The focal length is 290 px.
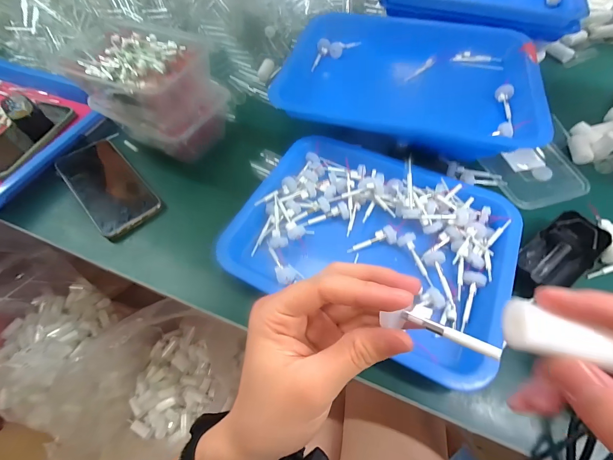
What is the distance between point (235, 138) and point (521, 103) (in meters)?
0.39

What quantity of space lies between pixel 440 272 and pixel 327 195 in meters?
0.15

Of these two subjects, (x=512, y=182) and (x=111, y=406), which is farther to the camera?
(x=111, y=406)

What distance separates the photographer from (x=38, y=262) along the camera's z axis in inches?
25.15

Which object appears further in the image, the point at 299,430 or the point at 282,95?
the point at 282,95

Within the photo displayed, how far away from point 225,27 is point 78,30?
0.27m

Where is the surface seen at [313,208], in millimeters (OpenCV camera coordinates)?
(9, -26, 350)

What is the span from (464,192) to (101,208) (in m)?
0.44

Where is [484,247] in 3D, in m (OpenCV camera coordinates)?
(0.190, 0.019, 0.309)

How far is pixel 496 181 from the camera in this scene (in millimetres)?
367

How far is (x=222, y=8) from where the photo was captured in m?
0.60

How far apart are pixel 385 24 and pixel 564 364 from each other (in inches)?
22.77

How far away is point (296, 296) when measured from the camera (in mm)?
147

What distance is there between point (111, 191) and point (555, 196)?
55.5 centimetres

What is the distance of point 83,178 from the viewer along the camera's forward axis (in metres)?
0.37

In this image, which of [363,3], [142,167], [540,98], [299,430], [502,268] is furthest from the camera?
[363,3]

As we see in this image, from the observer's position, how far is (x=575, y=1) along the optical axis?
19.57 inches

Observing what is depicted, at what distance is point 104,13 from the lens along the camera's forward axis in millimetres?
549

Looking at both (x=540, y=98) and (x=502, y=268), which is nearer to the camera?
(x=502, y=268)

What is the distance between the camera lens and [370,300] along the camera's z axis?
134mm

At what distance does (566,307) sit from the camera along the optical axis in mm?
113

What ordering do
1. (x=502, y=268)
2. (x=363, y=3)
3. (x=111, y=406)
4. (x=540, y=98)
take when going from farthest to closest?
(x=111, y=406)
(x=363, y=3)
(x=540, y=98)
(x=502, y=268)

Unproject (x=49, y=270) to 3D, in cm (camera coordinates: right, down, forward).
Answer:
(-59.2, 9.4, 66.6)
